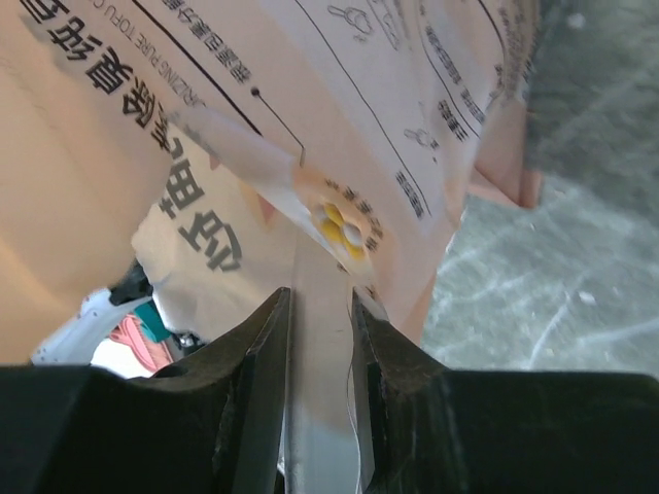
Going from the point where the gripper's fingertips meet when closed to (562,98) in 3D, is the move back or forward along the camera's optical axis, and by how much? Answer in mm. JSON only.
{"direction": "forward", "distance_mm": 46}

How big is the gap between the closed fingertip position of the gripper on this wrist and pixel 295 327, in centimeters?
2.0

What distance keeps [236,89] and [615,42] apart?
166 mm

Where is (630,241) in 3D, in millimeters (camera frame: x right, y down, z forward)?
(147, -2, 200)

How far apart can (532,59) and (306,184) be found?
0.148 m

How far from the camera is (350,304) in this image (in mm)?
137

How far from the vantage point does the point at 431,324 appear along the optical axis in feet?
1.066

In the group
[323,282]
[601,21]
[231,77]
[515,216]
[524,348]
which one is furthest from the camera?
[524,348]

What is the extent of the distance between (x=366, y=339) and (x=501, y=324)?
213mm

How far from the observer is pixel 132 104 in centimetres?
10.3

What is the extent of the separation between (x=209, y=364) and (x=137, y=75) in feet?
0.248

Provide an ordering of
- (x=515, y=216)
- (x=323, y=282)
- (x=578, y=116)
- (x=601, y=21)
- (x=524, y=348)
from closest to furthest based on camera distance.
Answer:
(x=323, y=282) → (x=601, y=21) → (x=578, y=116) → (x=515, y=216) → (x=524, y=348)

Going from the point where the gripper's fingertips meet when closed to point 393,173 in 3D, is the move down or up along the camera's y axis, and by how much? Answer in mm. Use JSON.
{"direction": "up", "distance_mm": 42}

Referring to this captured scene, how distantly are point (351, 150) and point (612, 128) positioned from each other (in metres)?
0.138

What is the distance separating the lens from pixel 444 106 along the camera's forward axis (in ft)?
0.464

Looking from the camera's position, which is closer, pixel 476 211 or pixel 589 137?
pixel 589 137

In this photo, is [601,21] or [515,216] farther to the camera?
[515,216]

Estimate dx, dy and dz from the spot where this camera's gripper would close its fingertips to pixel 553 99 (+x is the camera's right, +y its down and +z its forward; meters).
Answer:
(0.112, -0.091, 0.049)

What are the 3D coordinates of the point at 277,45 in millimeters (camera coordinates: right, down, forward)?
(-17, -57, 116)

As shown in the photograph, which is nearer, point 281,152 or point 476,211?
point 281,152

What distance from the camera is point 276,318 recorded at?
10.9cm

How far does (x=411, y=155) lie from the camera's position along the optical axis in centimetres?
13.7

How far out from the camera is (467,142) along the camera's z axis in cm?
14.7

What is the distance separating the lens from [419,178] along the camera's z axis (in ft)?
0.457

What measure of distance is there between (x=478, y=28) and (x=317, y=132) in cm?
7.1

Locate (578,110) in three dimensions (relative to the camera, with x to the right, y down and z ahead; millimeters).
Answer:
(116, -65, 193)

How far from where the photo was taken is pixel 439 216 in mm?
147
